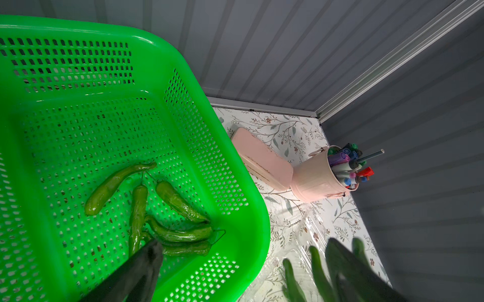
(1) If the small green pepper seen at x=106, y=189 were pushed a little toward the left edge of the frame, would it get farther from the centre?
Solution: Yes
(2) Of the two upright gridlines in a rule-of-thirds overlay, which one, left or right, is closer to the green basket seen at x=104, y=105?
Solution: Left
